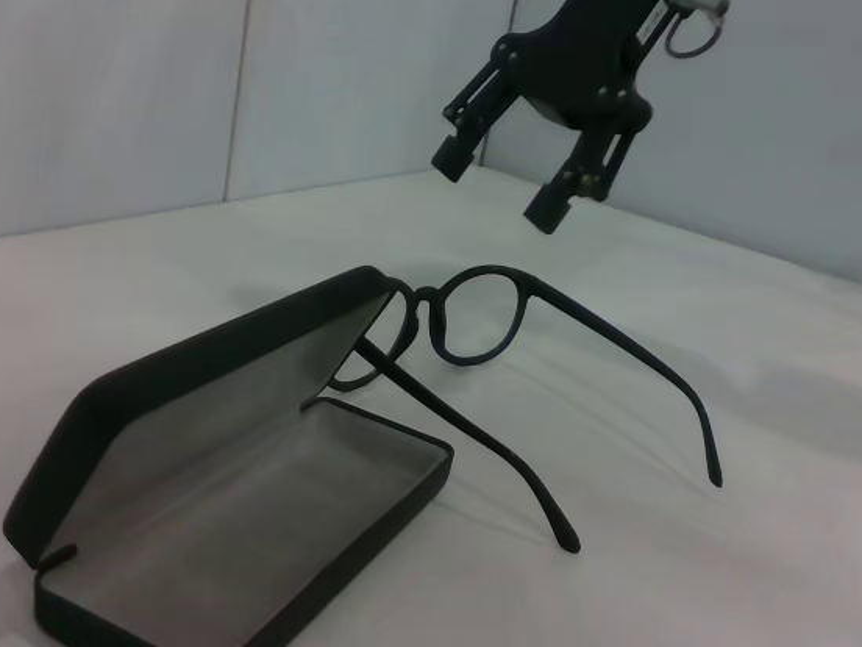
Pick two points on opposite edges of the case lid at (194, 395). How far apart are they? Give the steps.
True span: about 15.3 cm
Edges: (12, 506), (384, 281)
Span in pixels = sqrt((384 - 12)^2 + (506 - 281)^2) = 435 px
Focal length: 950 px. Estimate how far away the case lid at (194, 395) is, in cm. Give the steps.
Distance = focal length * true span / span in pixels = 950 * 15.3 / 435 = 33.4 cm
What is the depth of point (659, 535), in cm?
38.6
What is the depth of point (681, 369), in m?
0.565
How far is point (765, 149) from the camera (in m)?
0.867
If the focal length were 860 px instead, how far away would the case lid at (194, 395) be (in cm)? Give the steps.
Distance = focal length * true span / span in pixels = 860 * 15.3 / 435 = 30.2 cm
